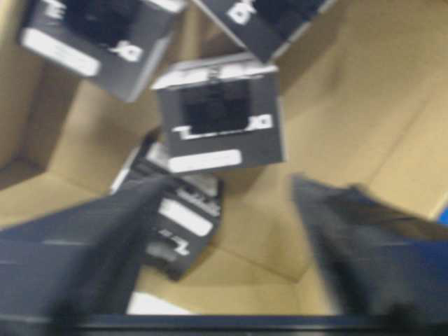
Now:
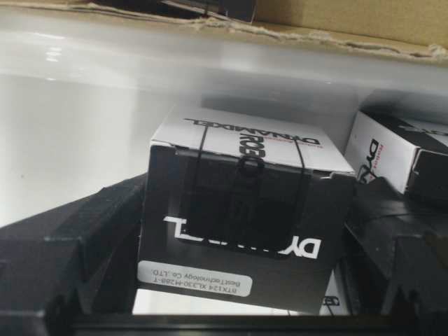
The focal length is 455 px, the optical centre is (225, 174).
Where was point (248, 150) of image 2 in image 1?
moved
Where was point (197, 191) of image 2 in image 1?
moved
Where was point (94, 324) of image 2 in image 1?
on the gripper
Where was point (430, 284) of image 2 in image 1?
on the gripper
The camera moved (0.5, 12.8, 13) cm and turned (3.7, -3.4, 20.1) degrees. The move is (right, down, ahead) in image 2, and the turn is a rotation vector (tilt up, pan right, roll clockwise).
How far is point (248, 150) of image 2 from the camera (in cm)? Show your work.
Same point in image 1: it moved, so can't triangulate
Depth by eye ≈ 11.9 cm
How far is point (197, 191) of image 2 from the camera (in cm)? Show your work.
Same point in image 1: it moved, so can't triangulate
Depth by eye ≈ 11.7 cm
